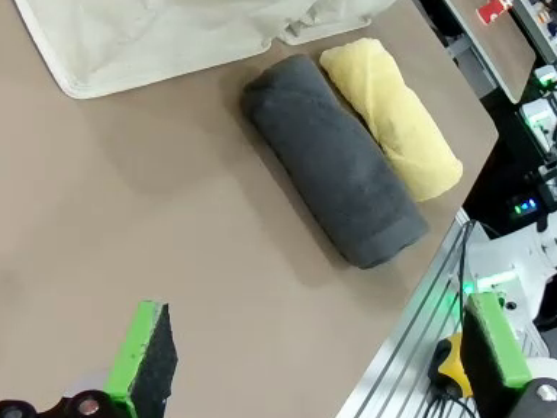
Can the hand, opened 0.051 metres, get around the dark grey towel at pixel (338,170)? no
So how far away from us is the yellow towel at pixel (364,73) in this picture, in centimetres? approximately 62.2 centimetres
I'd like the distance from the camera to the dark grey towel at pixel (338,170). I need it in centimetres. approximately 46.8 centimetres
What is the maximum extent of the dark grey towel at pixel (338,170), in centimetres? approximately 20.5 centimetres
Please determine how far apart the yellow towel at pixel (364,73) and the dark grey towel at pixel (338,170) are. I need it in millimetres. approximately 196 millimetres
